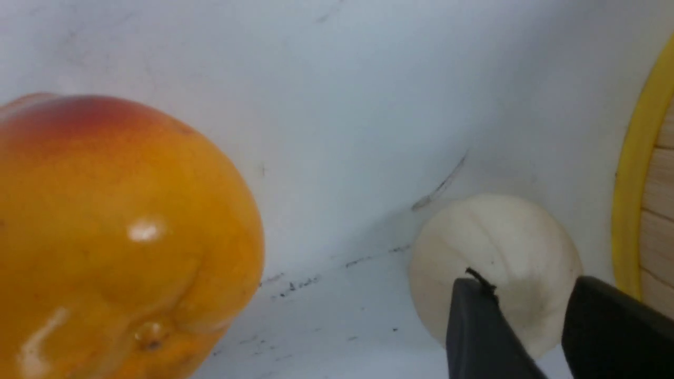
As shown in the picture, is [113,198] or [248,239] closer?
[113,198]

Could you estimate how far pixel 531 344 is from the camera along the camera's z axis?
11.9 cm

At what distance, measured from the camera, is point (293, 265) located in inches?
6.52

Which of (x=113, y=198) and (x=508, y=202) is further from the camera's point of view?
(x=508, y=202)

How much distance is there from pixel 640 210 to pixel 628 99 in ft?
0.115

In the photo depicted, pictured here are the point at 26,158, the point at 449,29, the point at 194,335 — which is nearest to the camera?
the point at 26,158

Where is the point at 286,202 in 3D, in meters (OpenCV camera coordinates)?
(-0.018, 0.002, 0.161)

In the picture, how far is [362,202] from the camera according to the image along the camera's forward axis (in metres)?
0.160

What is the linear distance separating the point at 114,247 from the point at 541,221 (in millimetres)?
103

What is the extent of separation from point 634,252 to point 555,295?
4.8 cm

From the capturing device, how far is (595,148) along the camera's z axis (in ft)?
0.498

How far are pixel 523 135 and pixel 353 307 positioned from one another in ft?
0.266

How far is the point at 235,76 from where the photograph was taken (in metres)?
0.154

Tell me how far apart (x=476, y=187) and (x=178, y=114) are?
10.1 centimetres

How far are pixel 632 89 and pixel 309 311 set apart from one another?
0.417 ft

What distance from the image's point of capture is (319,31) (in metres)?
0.150

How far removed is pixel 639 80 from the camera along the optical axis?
147 mm

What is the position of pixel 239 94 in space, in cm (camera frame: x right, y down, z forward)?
(-3.3, -3.3, 15.5)

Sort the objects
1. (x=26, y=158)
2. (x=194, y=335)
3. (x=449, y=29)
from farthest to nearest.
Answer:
(x=449, y=29)
(x=194, y=335)
(x=26, y=158)

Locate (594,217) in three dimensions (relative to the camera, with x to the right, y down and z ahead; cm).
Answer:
(8.3, 0.7, 15.6)

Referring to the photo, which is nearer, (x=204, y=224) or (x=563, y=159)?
(x=204, y=224)

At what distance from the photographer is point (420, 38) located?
5.84 inches

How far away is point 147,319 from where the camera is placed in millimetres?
110
